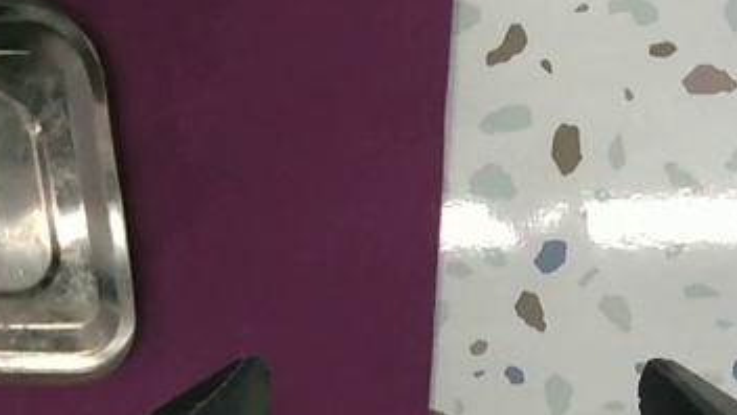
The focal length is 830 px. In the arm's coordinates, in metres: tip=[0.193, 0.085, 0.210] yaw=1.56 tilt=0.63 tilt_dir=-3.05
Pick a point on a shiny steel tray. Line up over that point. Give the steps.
Shiny steel tray: at (17, 151)
Where the gripper would land: (493, 202)
Offset right in the image ≈ -0.200 m
Offset up in the image ≈ 0.022 m
Image right, in the arm's axes = (cos(yaw), sin(yaw)) = (cos(1.56), sin(1.56)) = (0.011, 1.000)
Image up, in the arm's axes = (-sin(yaw), cos(yaw)) = (-1.000, 0.011)
Move = offset right × image right + offset up × image up = -0.200 × (0.011, 1.000) + 0.022 × (-1.000, 0.011) = (-0.024, -0.200) m
New position = tip + move = (0.193, 0.085) + (-0.024, -0.200) = (0.169, -0.115) m
Length of the move = √((-0.024)² + (-0.200)²) = 0.201 m
Lined up before the move (within 0.02 m)? 0.201 ≥ 0.02, so no
